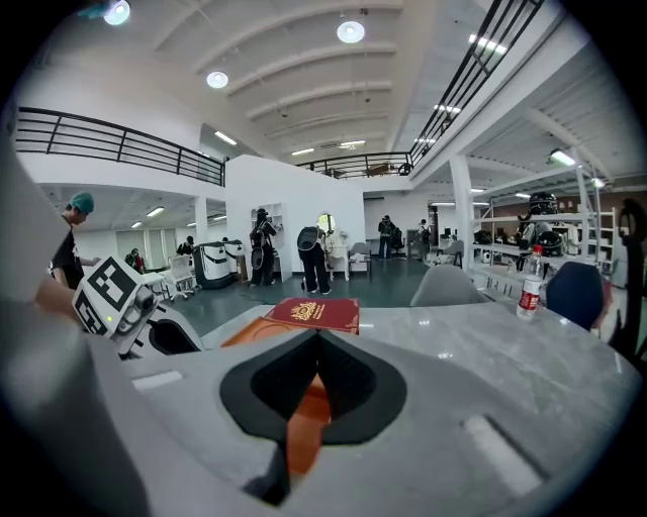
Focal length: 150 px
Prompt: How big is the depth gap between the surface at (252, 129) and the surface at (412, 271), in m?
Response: Roughly 1.34 m.

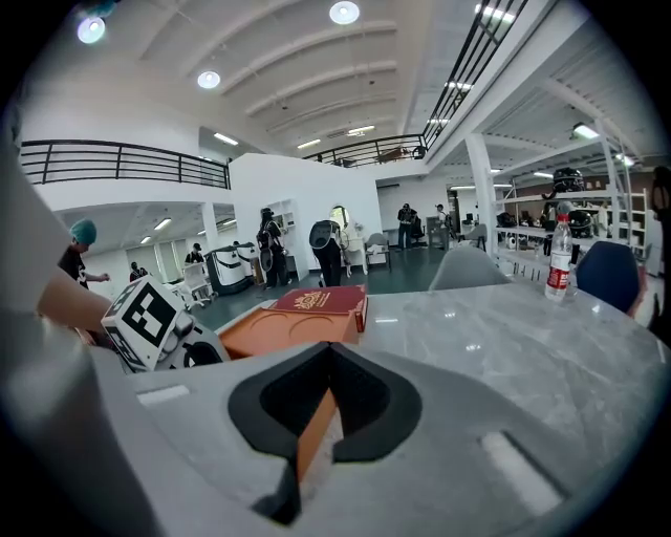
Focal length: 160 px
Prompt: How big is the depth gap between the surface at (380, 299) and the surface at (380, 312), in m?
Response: Roughly 0.07 m.

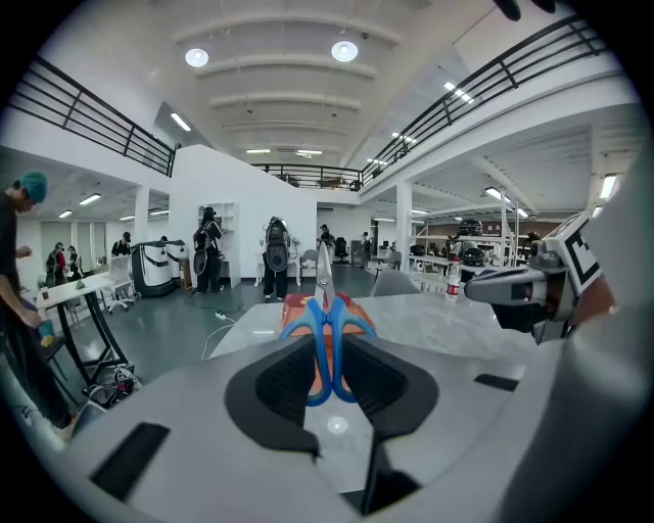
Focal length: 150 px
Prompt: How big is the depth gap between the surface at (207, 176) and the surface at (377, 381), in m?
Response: Roughly 2.78 m.

